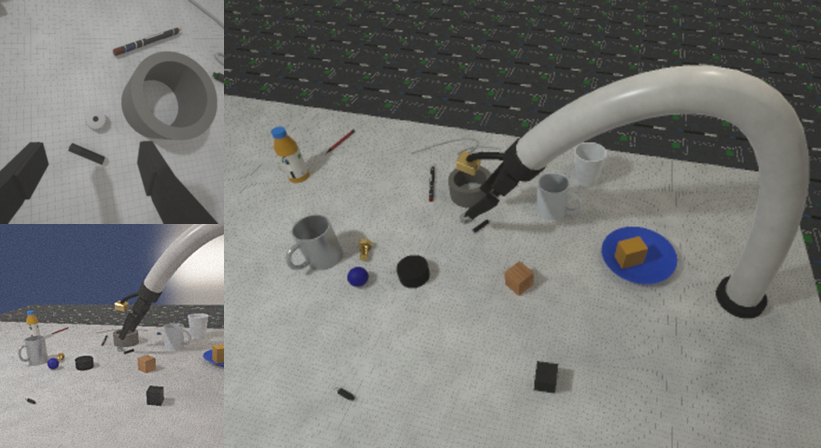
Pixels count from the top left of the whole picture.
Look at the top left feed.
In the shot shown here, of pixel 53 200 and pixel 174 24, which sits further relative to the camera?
pixel 174 24

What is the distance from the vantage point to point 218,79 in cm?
19.4

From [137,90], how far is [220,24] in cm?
25.1

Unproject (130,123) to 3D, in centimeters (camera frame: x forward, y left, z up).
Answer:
(15.6, -2.5, -1.5)

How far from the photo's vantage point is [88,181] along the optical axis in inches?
5.63

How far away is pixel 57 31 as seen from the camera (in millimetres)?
177

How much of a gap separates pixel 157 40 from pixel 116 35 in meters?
0.067

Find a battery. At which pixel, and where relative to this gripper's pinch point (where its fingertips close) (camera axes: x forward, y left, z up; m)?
[86,153], offset (0.053, 0.016, -0.019)

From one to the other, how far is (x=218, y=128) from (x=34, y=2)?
34.2cm

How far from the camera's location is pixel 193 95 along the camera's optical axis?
0.152 m

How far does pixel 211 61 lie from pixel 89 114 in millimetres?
230

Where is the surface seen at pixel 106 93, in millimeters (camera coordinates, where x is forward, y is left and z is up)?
(168, 8, 26)

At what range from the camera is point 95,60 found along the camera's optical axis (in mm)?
176

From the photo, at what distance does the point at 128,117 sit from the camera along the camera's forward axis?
0.495 ft

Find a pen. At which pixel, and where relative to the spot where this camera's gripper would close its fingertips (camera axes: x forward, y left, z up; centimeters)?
(145,41), offset (9.7, -6.6, 13.9)

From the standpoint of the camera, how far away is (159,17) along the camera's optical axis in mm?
210

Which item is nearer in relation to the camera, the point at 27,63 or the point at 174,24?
the point at 27,63

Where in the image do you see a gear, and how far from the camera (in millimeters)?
(95, 114), 147 millimeters

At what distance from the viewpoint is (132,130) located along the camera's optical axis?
163 millimetres
